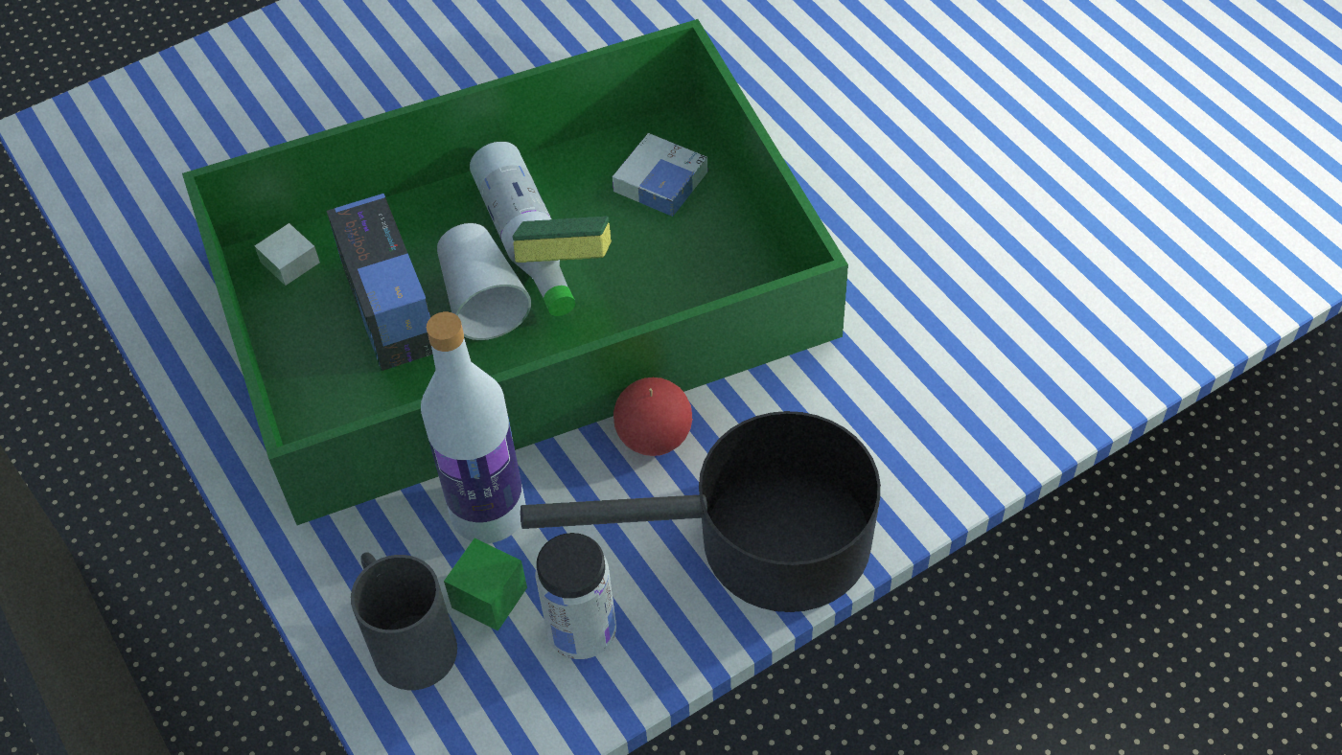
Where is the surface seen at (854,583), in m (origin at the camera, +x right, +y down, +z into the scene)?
(0.176, 0.198, 1.580)

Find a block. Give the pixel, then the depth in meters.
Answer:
[287,254], 1.814 meters

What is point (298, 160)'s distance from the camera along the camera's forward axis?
180.4 cm

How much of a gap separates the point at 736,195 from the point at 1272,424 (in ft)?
4.091

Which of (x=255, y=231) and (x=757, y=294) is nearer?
(x=757, y=294)

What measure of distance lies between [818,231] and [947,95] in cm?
38.0

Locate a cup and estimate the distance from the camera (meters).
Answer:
[476, 273], 1.718 meters

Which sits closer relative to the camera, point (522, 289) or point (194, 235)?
point (522, 289)

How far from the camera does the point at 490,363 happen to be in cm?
175.0

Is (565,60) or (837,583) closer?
(837,583)

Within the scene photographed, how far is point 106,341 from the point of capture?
9.434 ft

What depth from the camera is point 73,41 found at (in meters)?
3.337

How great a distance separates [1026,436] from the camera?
65.95 inches

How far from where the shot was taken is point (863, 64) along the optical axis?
2.002m

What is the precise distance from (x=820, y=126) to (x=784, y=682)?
90.4 cm

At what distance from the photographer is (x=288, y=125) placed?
6.481ft

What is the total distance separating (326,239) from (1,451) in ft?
2.560

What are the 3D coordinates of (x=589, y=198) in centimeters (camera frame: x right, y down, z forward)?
(-9.4, -20.5, 188.5)

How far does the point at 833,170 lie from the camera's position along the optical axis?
74.86 inches
